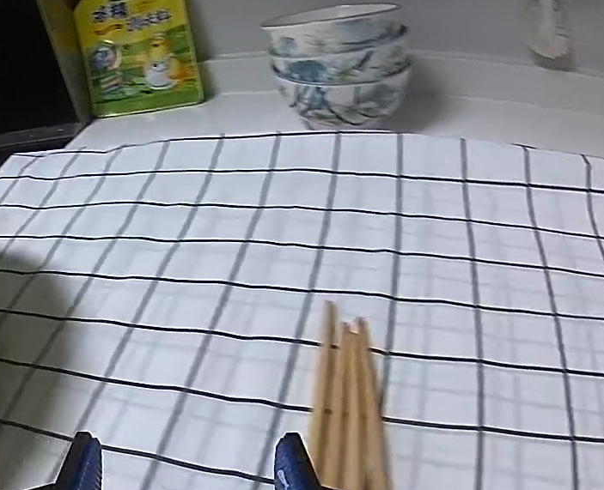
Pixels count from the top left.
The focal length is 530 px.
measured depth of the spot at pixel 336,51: 37.3 cm
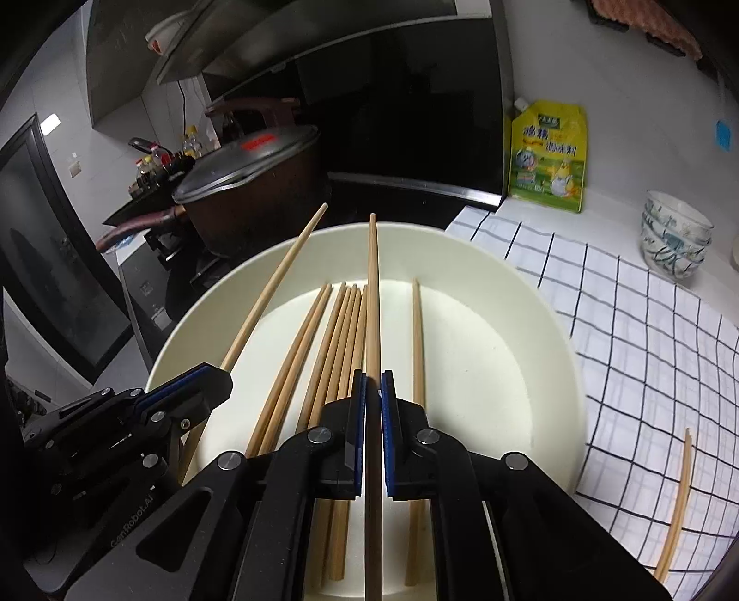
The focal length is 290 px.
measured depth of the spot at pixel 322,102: 43.2 cm
